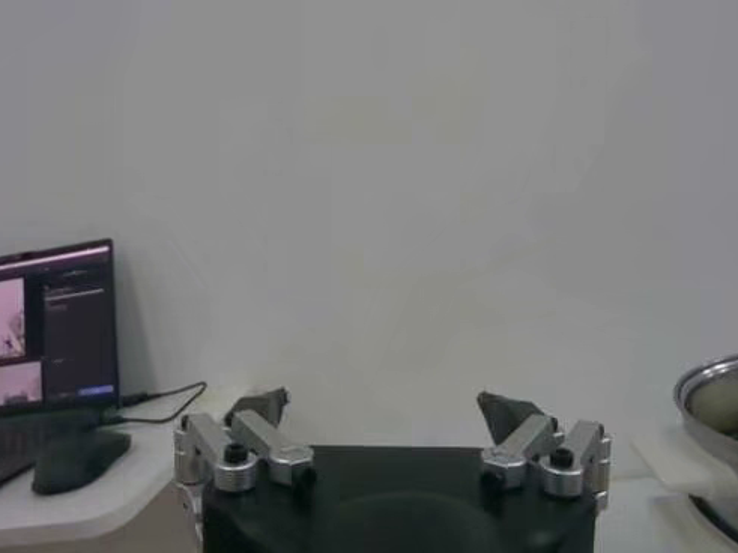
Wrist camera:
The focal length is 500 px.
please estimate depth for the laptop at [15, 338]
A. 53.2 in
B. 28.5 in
B.
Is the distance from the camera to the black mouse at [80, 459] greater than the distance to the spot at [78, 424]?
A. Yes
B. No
B.
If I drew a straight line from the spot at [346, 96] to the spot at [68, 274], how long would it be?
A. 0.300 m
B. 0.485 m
B.
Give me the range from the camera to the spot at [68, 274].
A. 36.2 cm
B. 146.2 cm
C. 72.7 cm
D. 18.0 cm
C.
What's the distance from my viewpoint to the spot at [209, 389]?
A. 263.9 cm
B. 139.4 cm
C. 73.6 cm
C.
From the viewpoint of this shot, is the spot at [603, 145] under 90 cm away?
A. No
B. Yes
B.
